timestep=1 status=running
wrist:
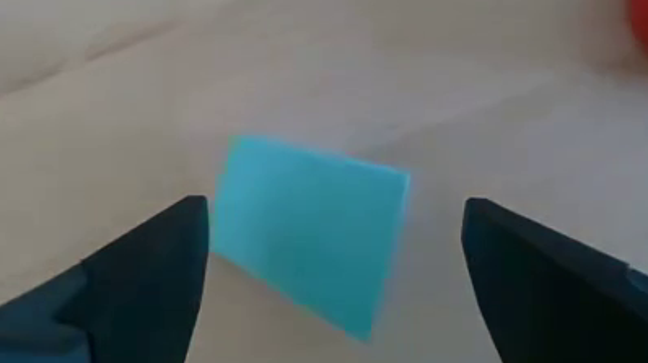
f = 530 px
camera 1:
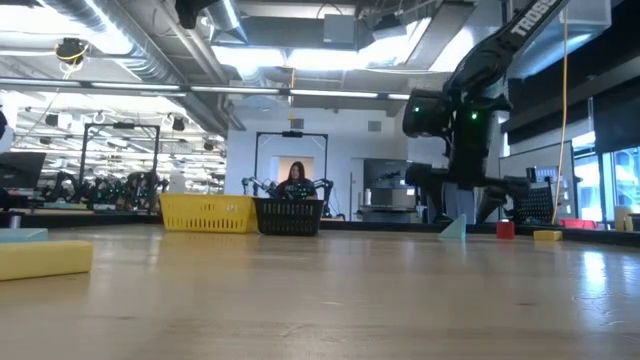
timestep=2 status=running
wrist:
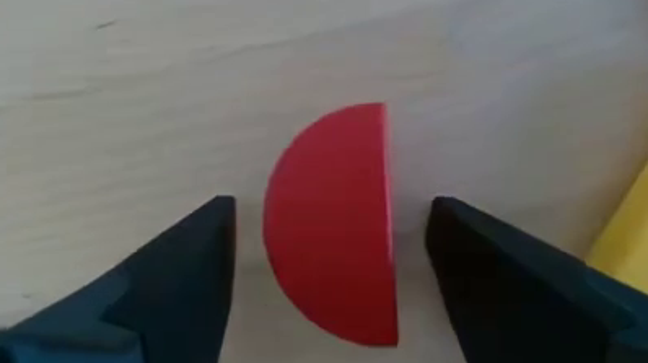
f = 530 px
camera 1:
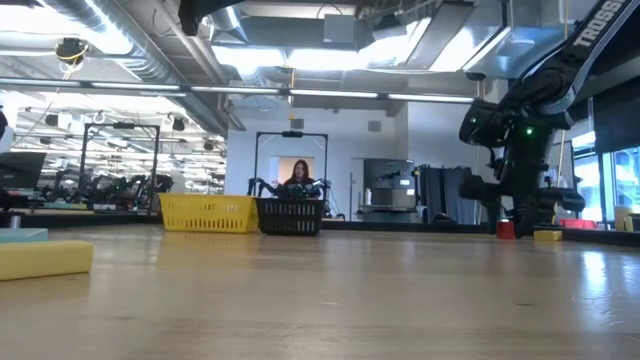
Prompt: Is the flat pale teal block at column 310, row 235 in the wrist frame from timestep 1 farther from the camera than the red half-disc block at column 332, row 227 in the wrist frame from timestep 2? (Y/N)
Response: Y.

